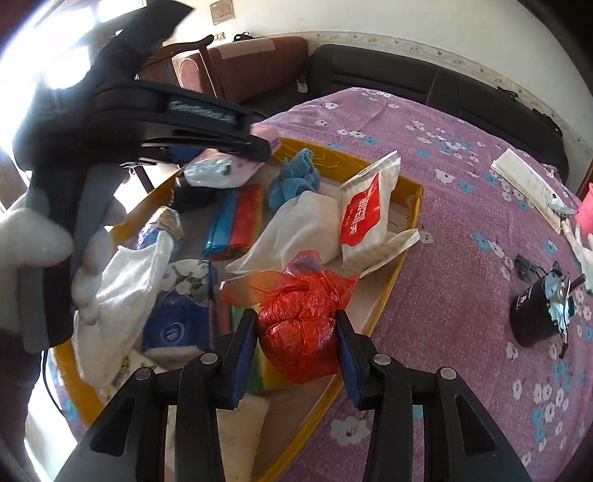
Tell me the distance from the camera to the blue cloth at (292, 177). Round it.
Its depth is about 0.19 m.
Estimate how far from the lens the white cloth at (304, 226) is. Round it.
Estimated at 0.16 m.
How far back from the lens is the crumpled red plastic bag at (300, 334)? Round it.
The camera is 0.10 m from the crumpled red plastic bag at (300, 334).
What's the depth to the surface at (337, 180)? Round it.
I'd estimate 0.23 m.
What's farther from the viewpoint: the surface at (128, 340) or the surface at (201, 224)?
The surface at (201, 224) is farther.
I'd like the distance from the camera to the surface at (191, 88). Round it.
Roughly 0.87 m.
Tell me how far it is between the blue cloth at (292, 177) and the surface at (382, 373). Round it.
0.17 m or so.
how far the crumpled red plastic bag at (300, 334) from the red label at (367, 211)
Round it.
Just about 0.10 m.
